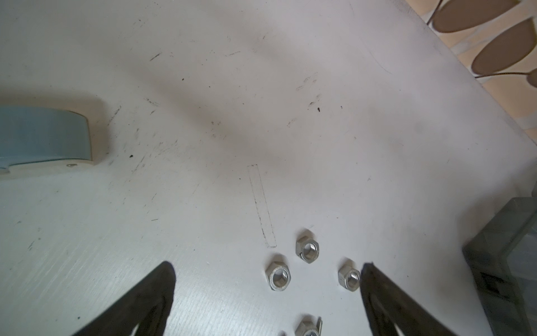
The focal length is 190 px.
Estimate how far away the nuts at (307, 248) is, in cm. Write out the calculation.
Actual size ≈ 3.0 cm
Opposite edges: (298, 239), (317, 258)
Size in pixels = √((317 − 298)² + (258 − 239)²) = 27 px
Distance from the camera = focal length × actual size / size in pixels = 190 × 3.0 / 27 = 21.1 cm
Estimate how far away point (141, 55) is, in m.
0.189
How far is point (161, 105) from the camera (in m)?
0.190
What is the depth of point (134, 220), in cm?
17.2
